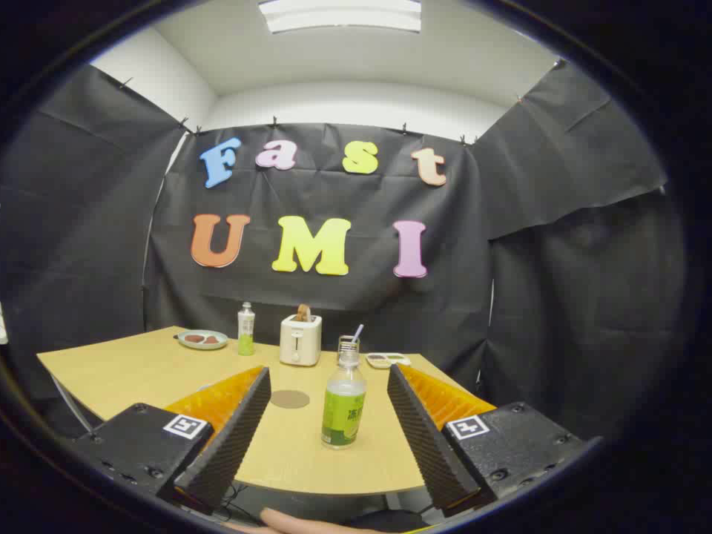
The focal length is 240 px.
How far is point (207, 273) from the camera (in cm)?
104.7
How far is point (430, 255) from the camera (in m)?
1.051
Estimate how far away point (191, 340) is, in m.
0.761
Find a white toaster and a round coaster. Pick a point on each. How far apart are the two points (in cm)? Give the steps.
White toaster: at (299, 331), depth ≈ 72.7 cm
Round coaster: at (285, 397), depth ≈ 47.6 cm
Gap across the image ≈ 12.3 cm
Depth gap = 72.7 − 47.6 = 25.1 cm
Straight-line distance = √(gap across the image² + depth gap²) = √(12.3² + 25.1²) = 28.0 cm
